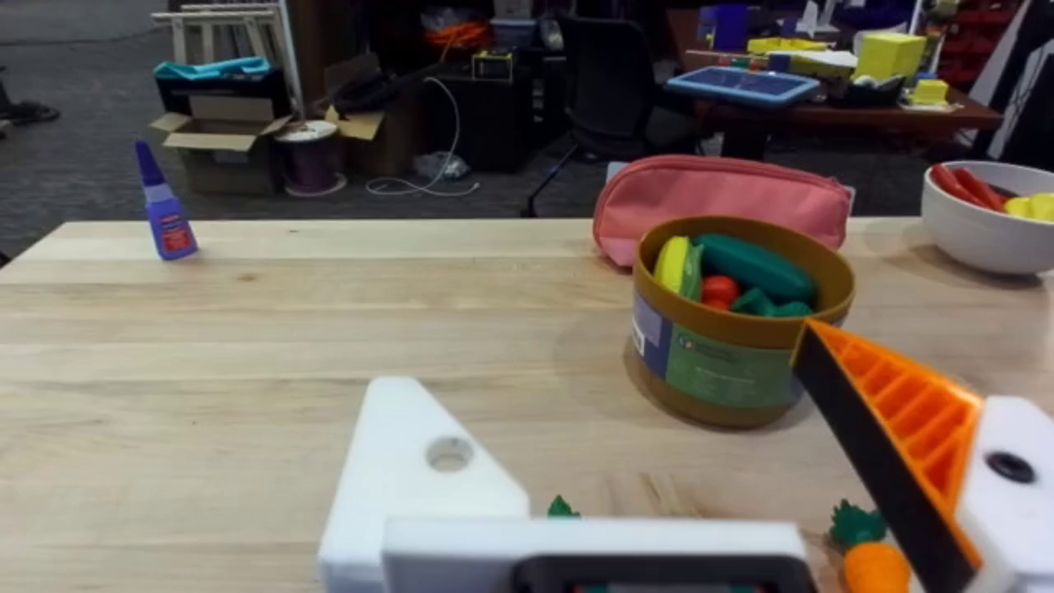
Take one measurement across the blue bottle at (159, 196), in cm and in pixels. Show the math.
Actual size ≈ 11.4 cm
Endpoints: (141, 141), (180, 258)
Apparent size = √((180 - 141)² + (258 - 141)²) = 123 px
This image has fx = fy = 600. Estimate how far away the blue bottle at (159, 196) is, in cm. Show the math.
Depth = focal length × actual size / apparent size = 600 × 11.4 / 123 = 55.6 cm
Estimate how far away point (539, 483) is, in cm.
36.4
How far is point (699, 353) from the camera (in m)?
0.367
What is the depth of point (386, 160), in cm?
304.2
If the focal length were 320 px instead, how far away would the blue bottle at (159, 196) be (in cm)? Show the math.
Depth = focal length × actual size / apparent size = 320 × 11.4 / 123 = 29.7 cm
